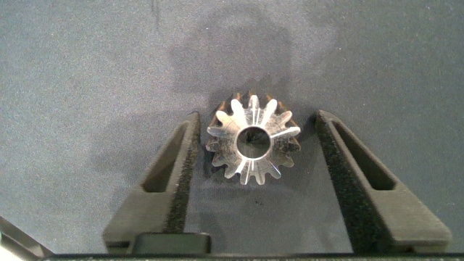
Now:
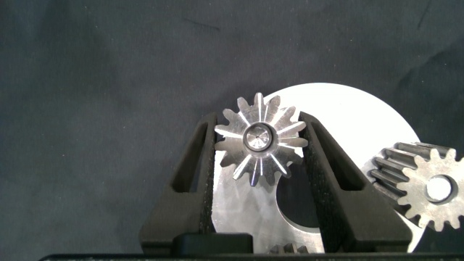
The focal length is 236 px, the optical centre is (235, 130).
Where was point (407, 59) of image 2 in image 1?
out of view
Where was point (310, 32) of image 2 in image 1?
out of view
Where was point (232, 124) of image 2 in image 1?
moved
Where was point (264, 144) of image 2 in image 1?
moved
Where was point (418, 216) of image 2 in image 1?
out of view
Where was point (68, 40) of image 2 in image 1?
out of view
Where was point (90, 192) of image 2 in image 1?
out of view
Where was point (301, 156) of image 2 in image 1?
on the gripper
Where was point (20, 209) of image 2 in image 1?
out of view
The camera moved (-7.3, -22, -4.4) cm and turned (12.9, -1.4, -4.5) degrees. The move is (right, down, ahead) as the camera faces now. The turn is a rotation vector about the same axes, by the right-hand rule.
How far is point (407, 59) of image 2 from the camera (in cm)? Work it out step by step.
Match in image 1: out of view, so can't triangulate
Depth by eye ≈ 14.9 cm
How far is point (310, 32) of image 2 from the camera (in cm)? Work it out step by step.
Match in image 1: out of view, so can't triangulate
Depth by eye ≈ 15.2 cm
